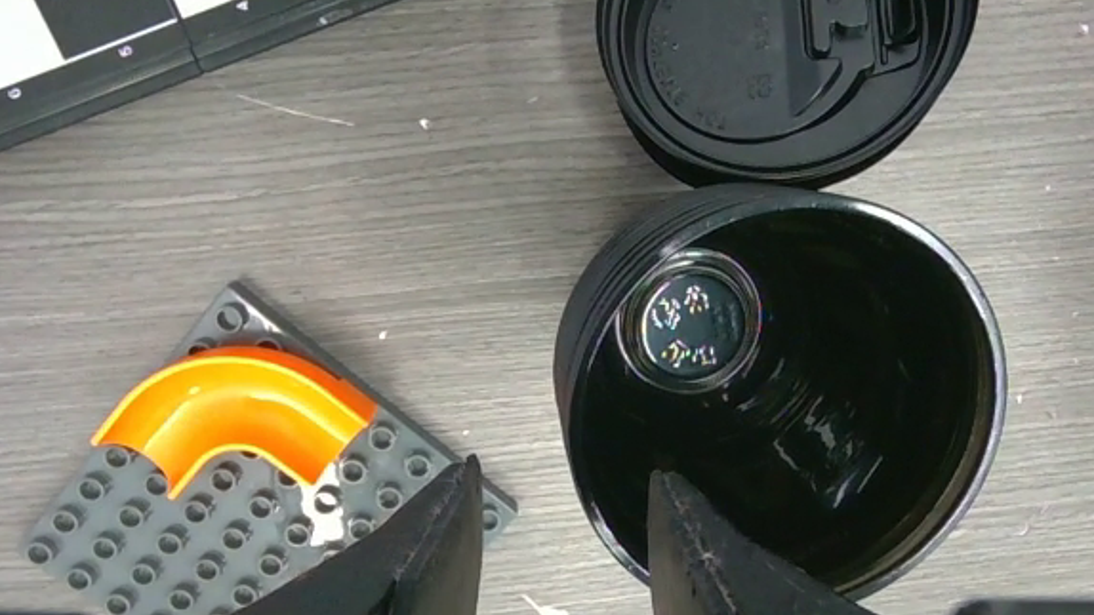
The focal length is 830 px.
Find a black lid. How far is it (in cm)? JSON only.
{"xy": [786, 27], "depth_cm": 21.3}
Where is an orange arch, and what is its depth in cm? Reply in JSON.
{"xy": [235, 398], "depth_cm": 26.5}
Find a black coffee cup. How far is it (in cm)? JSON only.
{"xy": [780, 368], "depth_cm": 24.3}
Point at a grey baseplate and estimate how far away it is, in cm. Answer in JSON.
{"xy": [168, 560], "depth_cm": 29.6}
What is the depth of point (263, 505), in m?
0.293
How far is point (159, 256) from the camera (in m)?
0.275
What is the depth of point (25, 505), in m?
0.296
